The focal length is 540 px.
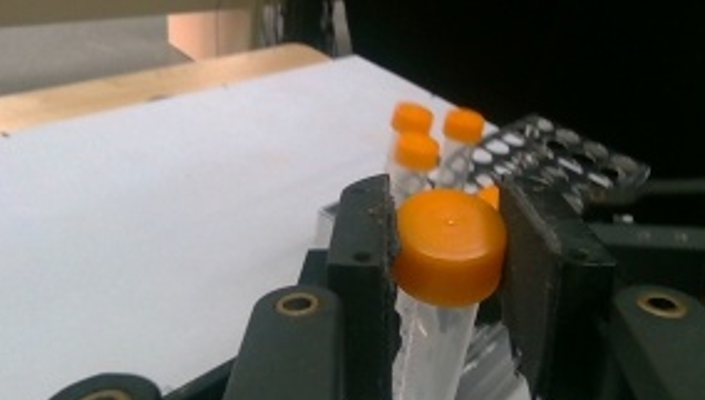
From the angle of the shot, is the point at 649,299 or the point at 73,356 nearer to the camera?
the point at 649,299

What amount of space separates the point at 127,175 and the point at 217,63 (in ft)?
0.906

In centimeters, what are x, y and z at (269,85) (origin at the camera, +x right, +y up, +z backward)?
(-8.6, 11.9, -57.0)

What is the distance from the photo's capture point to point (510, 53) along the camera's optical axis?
119.2 cm

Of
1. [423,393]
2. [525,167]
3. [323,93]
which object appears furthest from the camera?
[323,93]

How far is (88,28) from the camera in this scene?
2.314 m

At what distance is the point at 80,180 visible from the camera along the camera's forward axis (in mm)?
394

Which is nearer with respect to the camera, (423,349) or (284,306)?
(284,306)

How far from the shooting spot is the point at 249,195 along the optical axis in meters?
0.410

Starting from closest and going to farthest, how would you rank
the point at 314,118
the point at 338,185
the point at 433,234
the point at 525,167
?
the point at 433,234 < the point at 525,167 < the point at 338,185 < the point at 314,118

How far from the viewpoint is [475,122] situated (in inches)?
10.78

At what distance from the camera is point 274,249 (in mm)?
363

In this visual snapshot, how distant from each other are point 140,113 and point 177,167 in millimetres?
93

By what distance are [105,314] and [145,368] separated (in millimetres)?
45

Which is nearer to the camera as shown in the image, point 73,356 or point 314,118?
point 73,356

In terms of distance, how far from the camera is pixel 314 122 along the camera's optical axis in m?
0.517

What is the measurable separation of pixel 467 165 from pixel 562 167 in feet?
0.366

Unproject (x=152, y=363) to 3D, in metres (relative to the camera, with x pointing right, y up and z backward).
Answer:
(-0.101, -0.083, -0.277)

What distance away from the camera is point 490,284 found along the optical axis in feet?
0.321

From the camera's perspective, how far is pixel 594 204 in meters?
0.172

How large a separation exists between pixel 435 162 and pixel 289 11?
143.0 cm

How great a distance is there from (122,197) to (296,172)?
0.427 feet

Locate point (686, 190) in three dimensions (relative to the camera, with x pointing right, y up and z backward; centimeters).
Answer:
(10.5, 0.3, -16.2)
